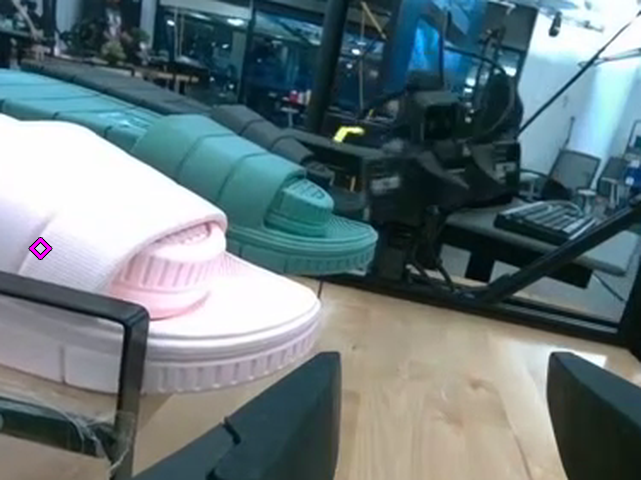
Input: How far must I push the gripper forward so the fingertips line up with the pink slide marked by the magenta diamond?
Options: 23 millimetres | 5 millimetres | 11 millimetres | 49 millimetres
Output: 49 millimetres
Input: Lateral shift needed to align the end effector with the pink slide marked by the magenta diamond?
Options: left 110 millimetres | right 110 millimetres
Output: left 110 millimetres
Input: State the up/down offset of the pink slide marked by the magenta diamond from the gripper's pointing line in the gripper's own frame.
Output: up 13 millimetres
